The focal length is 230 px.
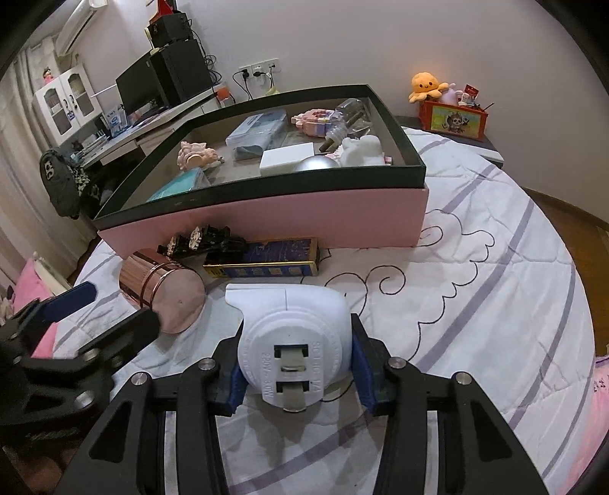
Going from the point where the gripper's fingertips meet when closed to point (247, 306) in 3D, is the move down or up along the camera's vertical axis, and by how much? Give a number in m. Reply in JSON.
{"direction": "up", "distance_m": 0.019}

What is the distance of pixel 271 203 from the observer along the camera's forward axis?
0.130 meters

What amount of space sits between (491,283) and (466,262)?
0.073 ft

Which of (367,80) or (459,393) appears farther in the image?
(367,80)

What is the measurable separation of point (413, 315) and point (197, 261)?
0.157 m

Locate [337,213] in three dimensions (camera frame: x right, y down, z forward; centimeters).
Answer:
(2.1, -2.7, 13.1)

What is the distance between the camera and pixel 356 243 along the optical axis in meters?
0.149

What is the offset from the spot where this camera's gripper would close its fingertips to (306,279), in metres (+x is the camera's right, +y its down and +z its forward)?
(0.003, -0.025, 0.018)

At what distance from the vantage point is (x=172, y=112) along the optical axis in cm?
82.0

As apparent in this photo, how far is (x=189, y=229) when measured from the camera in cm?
15.4

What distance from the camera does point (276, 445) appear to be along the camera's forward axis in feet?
0.291

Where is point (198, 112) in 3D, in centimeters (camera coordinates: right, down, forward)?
(-53.9, -78.7, 97.6)

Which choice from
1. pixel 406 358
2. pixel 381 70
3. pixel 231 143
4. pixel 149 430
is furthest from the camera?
pixel 381 70

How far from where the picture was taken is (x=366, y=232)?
0.460 ft

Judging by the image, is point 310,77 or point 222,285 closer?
point 222,285

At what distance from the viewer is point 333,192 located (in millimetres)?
119

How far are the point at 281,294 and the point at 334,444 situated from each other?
0.253 feet

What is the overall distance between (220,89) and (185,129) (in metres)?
1.117

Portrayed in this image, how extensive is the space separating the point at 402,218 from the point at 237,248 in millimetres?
105

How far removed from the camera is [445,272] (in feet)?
0.410

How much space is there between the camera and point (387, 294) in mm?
128

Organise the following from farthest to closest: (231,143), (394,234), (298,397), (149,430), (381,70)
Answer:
(381,70) → (231,143) → (394,234) → (298,397) → (149,430)

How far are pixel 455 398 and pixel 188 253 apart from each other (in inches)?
6.61

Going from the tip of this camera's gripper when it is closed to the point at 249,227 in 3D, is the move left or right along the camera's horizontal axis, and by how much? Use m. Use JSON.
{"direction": "left", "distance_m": 0.033}

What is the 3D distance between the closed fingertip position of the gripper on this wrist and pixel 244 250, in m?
0.063

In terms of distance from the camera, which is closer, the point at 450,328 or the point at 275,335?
the point at 275,335

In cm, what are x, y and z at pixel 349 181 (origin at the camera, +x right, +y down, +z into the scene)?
(2.6, -4.1, 11.4)
